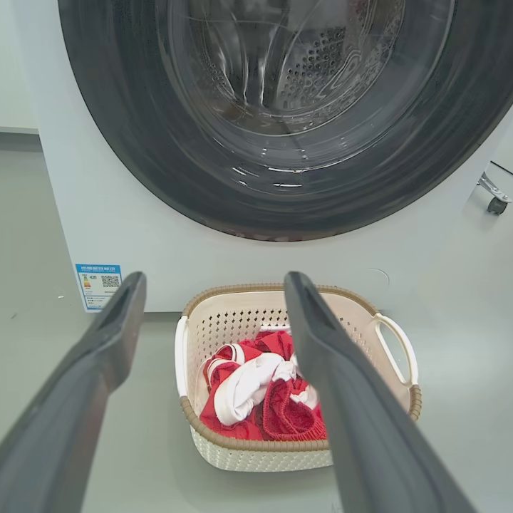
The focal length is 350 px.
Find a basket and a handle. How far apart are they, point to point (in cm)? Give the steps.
Basket: pixel (226, 314), depth ≈ 54.5 cm
Handle: pixel (381, 319), depth ≈ 50.0 cm
Gap across the image ≈ 22.1 cm
Depth gap = 54.5 - 50.0 = 4.5 cm
Distance = √(gap across the image² + depth gap²) = √(22.1² + 4.5²) = 22.6 cm
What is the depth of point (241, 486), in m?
0.460
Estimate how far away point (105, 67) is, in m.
0.347
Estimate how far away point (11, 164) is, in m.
1.055
